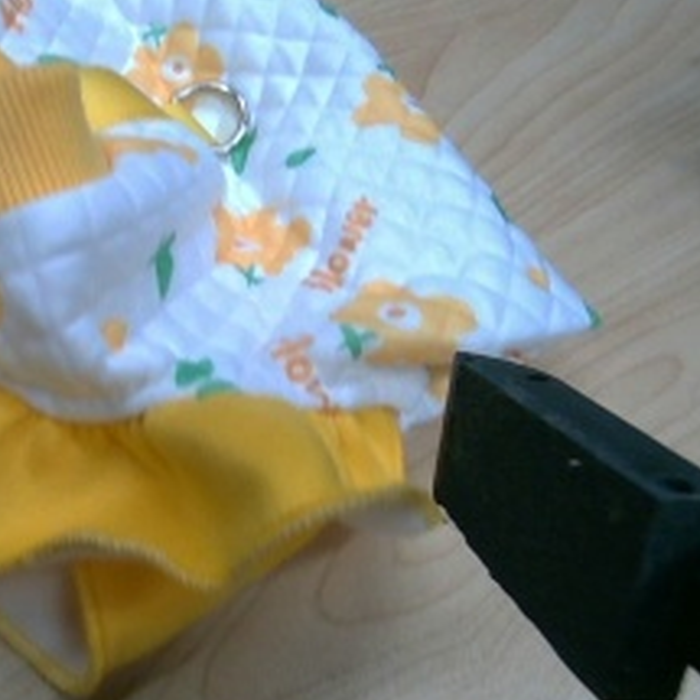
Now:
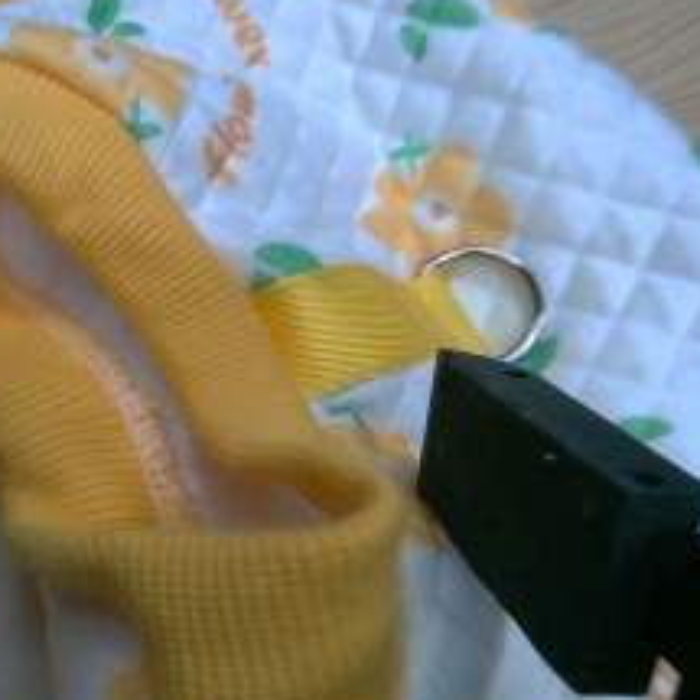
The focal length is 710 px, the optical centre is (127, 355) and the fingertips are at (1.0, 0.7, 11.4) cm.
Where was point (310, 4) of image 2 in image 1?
out of view
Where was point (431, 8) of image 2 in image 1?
out of view
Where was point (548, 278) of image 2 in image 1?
[249, 94]
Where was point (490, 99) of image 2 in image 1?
out of view
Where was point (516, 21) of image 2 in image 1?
out of view
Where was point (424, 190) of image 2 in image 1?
[167, 56]
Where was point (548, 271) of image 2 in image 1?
[248, 90]
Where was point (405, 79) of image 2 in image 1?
out of view
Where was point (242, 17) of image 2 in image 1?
out of view
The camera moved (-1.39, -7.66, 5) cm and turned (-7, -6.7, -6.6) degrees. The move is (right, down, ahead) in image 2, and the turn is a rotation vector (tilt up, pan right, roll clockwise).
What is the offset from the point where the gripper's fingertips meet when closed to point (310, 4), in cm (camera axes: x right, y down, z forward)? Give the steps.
In image 1: out of view, so can't triangulate
Depth ≈ 14.7 cm
Right of the camera = (x - centre x) · depth / focal length = (310 - 127) · 14.7 / 710 = 3.8 cm
Down from the camera = (y - centre y) · depth / focal length = (4 - 355) · 14.7 / 710 = -7.3 cm
Offset = (right, down, depth) - fingertips = (3.8, -7.3, 14.7) - (1.0, 0.7, 11.4) = (2.8, -8.0, 3.3) cm
Is that point where the fingertips would close? no
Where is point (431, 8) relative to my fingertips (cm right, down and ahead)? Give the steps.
In image 1: out of view, so can't triangulate
Depth ≈ 14.2 cm
Right of the camera = (x - centre x) · depth / focal length = (431 - 127) · 14.2 / 710 = 6.1 cm
Down from the camera = (y - centre y) · depth / focal length = (8 - 355) · 14.2 / 710 = -6.9 cm
Offset = (right, down, depth) - fingertips = (6.1, -6.9, 14.2) - (1.0, 0.7, 11.4) = (5.1, -7.6, 2.8) cm
Is that point where the fingertips would close? no
